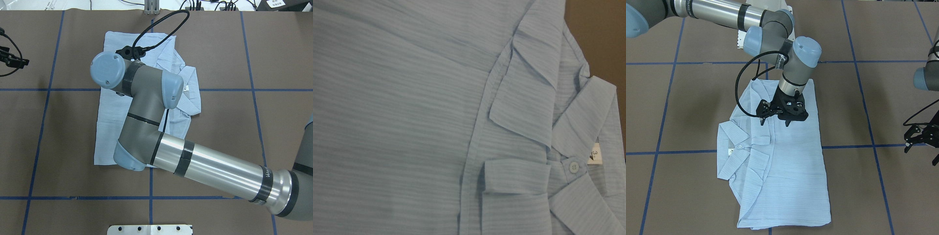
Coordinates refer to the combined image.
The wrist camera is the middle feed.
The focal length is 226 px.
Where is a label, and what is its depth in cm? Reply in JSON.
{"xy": [596, 154], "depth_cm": 26.7}
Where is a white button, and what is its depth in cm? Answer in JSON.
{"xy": [573, 167], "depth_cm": 25.0}
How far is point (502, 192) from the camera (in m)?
0.215
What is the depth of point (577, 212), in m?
0.241
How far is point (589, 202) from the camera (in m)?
0.249
